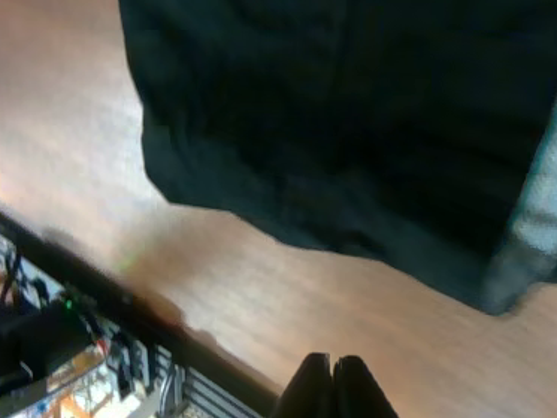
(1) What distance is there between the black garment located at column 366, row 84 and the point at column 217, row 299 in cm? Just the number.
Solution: 24.2
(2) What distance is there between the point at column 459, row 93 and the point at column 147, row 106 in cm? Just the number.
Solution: 22.9
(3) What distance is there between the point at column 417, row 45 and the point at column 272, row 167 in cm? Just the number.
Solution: 12.0
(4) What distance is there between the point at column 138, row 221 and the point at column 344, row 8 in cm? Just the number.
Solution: 27.6
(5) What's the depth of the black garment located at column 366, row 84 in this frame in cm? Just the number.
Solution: 25.2
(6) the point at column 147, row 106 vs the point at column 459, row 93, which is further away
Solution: point at column 147, row 106
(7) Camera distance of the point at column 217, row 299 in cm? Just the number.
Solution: 42.1
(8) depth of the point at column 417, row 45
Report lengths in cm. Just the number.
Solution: 22.6
